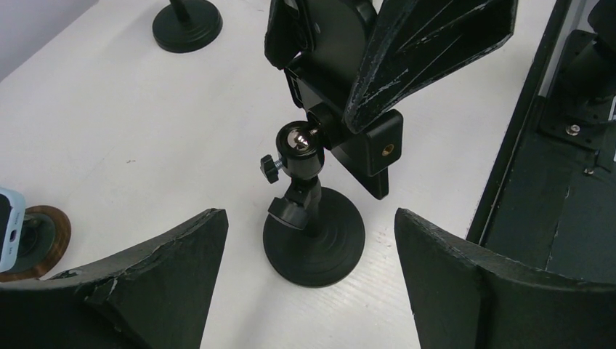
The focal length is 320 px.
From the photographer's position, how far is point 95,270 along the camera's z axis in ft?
0.25

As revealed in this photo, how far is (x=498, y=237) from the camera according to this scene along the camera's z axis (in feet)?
1.13

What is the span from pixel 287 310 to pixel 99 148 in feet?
1.11

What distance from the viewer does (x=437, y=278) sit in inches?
3.86

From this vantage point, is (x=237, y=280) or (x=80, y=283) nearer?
(x=80, y=283)

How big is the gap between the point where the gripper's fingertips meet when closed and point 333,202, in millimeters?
215

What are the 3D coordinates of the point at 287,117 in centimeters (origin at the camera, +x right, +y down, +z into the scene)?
(-3.5, -8.3, 43.2)

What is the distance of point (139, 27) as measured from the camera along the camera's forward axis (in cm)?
53.2

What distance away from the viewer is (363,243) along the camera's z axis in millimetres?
345

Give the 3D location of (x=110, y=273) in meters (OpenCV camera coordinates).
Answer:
(-0.047, 0.022, 0.073)

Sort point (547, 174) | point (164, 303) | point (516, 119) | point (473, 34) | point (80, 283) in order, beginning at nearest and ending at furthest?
point (80, 283) < point (164, 303) < point (473, 34) < point (547, 174) < point (516, 119)

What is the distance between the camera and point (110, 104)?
464 millimetres

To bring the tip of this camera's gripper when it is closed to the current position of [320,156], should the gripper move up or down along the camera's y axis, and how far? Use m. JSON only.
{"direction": "up", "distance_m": 0.031}

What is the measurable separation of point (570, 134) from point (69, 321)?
49.5cm

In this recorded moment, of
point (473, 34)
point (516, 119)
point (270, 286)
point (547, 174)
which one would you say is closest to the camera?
point (473, 34)

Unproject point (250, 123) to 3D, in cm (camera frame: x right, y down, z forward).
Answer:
(-8.5, -7.5, 43.3)

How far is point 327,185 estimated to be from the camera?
1.263 feet

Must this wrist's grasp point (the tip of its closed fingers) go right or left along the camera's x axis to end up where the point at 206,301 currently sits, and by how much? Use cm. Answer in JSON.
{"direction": "left", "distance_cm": 4.1}

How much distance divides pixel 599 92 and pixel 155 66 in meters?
0.62

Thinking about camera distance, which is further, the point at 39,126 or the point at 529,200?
the point at 39,126

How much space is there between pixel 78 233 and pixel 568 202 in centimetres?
58.0

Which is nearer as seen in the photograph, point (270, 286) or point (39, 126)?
point (270, 286)

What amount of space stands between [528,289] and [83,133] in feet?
1.77

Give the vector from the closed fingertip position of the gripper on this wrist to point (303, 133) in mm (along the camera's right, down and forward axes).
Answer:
(-4, -44, 33)

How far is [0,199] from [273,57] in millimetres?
287

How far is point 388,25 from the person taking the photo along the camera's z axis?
12.0 cm

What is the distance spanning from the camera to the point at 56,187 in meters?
0.41
